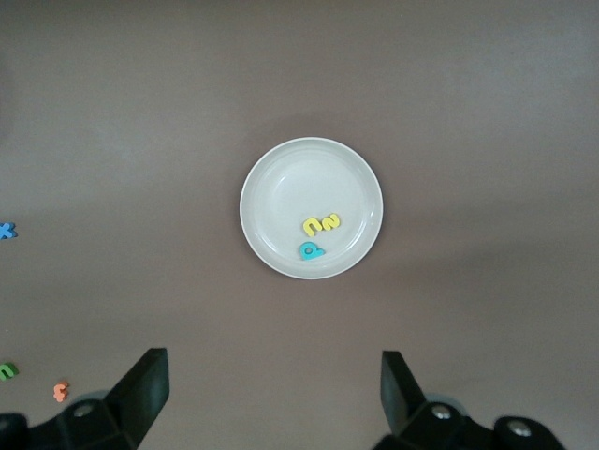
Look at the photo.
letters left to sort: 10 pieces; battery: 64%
How far away does the beige plate at pixel (271, 187) sit from the point where this was shot?
Answer:
516 millimetres
Depth estimate for the point at (530, 209), please.
Answer:
522 millimetres
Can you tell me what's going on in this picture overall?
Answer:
A white plate with some colourful letter-shaped pieces on it sits on a plain greyish-brown surface. A few more small coloured pieces lie off to the left, and two dark gripper fingers reach in from the bottom edge.
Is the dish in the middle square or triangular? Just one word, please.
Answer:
Round
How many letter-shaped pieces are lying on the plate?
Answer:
There are three letter-shaped pieces on the plate.
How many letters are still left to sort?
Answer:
There are 10 pieces left to sort.
Estimate the camera's range to the point at (317, 431).
Answer:
584 millimetres
